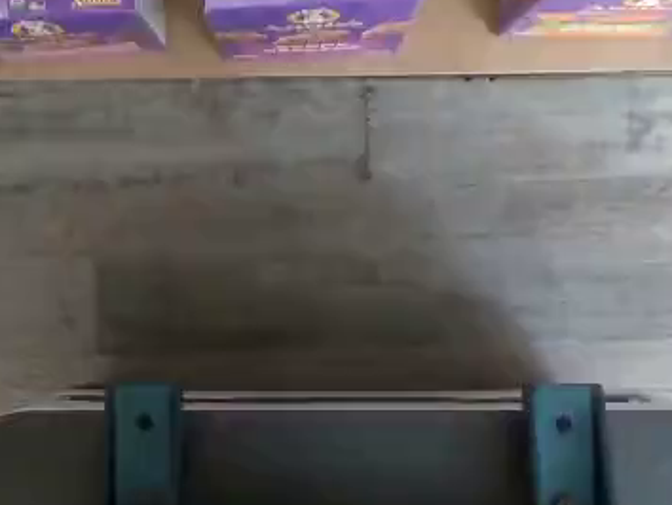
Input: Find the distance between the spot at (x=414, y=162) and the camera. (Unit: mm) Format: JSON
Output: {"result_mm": 994}
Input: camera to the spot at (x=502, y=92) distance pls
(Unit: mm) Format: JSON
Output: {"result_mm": 995}
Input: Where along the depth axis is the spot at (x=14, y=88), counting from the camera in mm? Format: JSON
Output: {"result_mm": 986}
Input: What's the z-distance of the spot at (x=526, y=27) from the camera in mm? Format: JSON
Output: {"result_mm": 874}
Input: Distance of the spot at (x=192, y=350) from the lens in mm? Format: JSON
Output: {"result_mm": 992}
